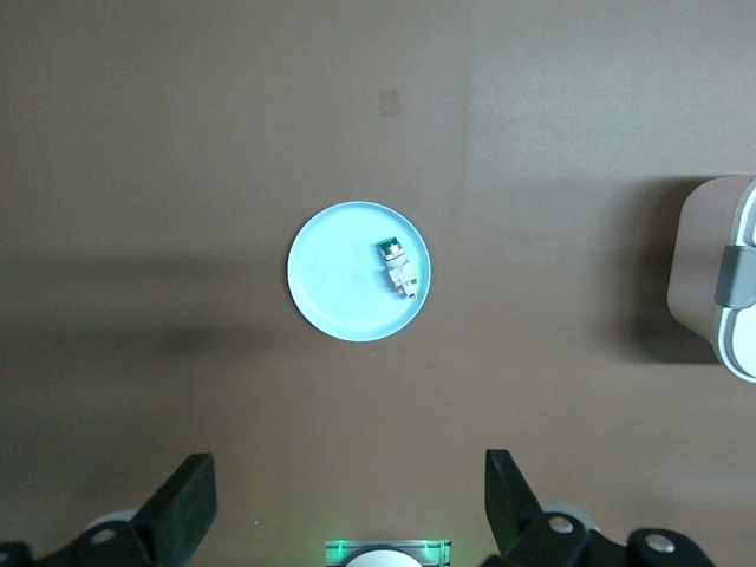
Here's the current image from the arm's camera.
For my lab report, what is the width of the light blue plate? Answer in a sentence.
The estimated width of the light blue plate is 18.5 cm.
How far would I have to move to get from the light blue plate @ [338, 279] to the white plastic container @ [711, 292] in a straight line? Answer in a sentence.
The estimated distance from the white plastic container @ [711, 292] to the light blue plate @ [338, 279] is 43.3 cm.
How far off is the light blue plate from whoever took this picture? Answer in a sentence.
Measured from the camera, the light blue plate is 60.6 cm away.
